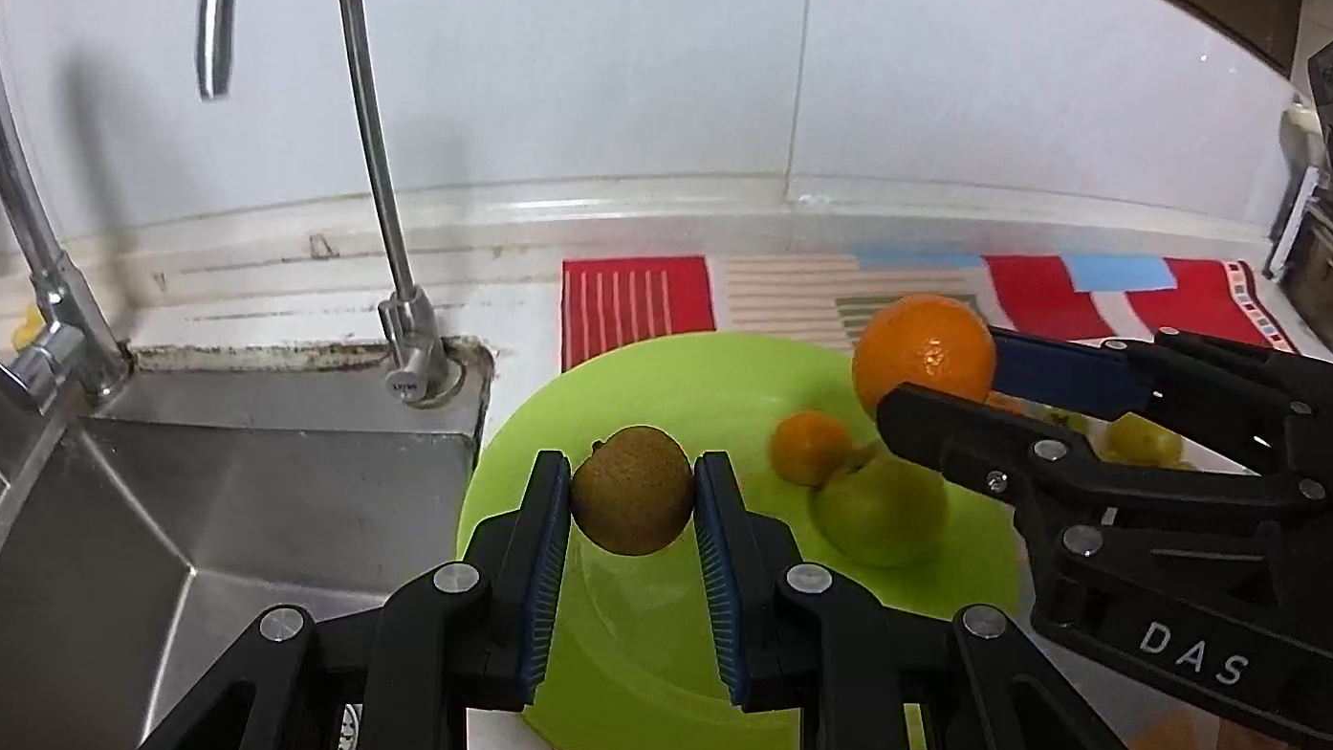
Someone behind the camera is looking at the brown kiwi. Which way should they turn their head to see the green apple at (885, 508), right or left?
right
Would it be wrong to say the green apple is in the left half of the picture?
yes
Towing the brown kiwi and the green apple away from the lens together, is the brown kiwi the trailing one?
yes
